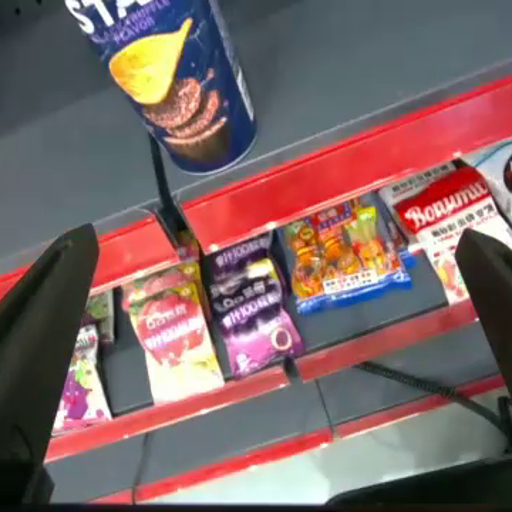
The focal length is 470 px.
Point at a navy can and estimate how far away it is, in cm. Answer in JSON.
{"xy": [158, 37], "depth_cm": 22.8}
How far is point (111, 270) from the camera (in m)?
0.34
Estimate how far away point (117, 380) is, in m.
0.75
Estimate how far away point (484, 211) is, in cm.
63.9
